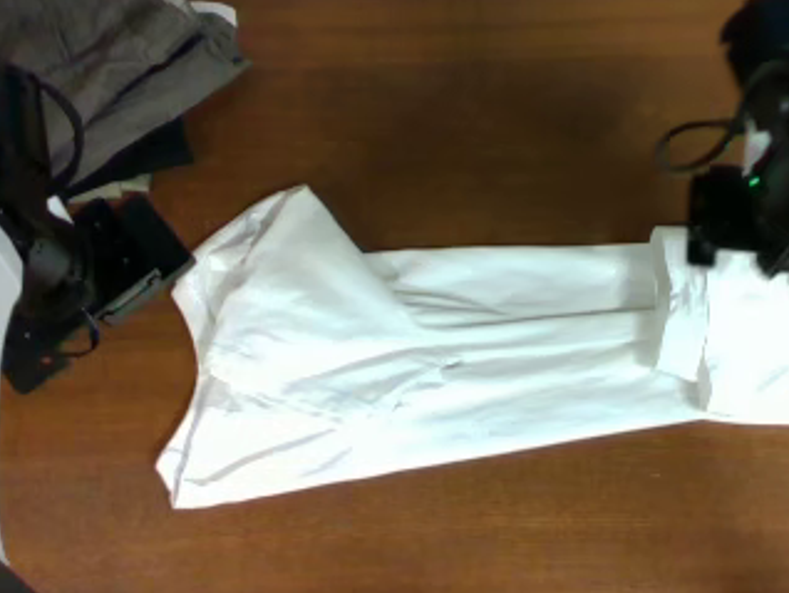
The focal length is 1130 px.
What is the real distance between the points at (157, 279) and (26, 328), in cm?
8.5
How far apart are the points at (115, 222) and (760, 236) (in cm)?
42.0
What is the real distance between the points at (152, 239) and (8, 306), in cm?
20.5
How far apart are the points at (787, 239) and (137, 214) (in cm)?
43.0
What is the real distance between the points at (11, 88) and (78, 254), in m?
0.101
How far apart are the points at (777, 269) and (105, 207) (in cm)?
44.6
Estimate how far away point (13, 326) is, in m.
0.709
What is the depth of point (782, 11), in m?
0.683
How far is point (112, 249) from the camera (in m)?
0.721
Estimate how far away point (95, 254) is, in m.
0.700
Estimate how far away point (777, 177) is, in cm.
69.6
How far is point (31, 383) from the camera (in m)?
0.726
